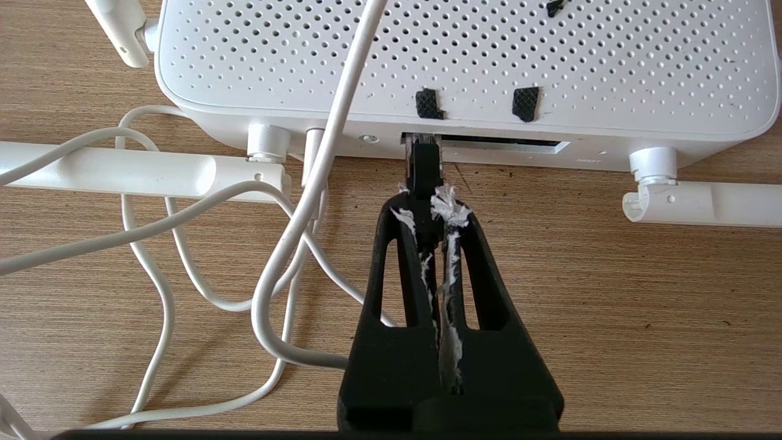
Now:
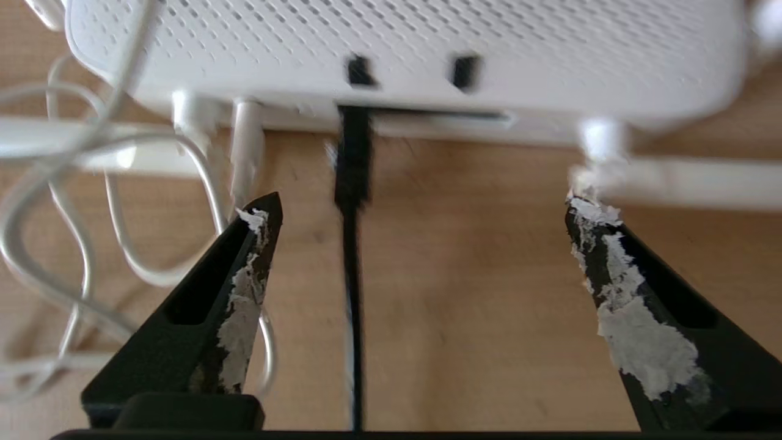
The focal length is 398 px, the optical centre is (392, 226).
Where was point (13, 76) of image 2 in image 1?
[88, 111]
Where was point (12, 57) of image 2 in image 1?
[87, 95]
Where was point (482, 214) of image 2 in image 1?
[534, 236]
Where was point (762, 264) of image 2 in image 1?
out of view
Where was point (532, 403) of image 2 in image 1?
out of view
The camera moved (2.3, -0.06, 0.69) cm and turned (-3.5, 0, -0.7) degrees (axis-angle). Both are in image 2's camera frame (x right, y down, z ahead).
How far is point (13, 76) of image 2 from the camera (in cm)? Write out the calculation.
In image 1: (88, 111)
Lens distortion: small
Corrected for the turn = (88, 111) rotated by (3.5, 0, 0.7) degrees = (83, 80)
Disparity in x = 83 - 13 = 70 px
Pixels from centre = 83 - 392 = -309 px
Depth = (focal length * move right - pixels from centre * move ahead) / disparity = (398 * 2.3 - (-309) * 0.69) / 70 = (915.4 - (-213.21)) / 70 = 1128.61 / 70 = 16.1 cm
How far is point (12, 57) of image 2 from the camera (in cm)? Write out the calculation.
In image 1: (87, 95)
Lens distortion: small
Corrected for the turn = (87, 95) rotated by (3.5, 0, 0.7) degrees = (82, 64)
Disparity in x = 82 - 12 = 70 px
Pixels from centre = 82 - 392 = -310 px
Depth = (focal length * move right - pixels from centre * move ahead) / disparity = (398 * 2.3 - (-310) * 0.69) / 70 = (915.4 - (-213.9)) / 70 = 1129.3 / 70 = 16.1 cm
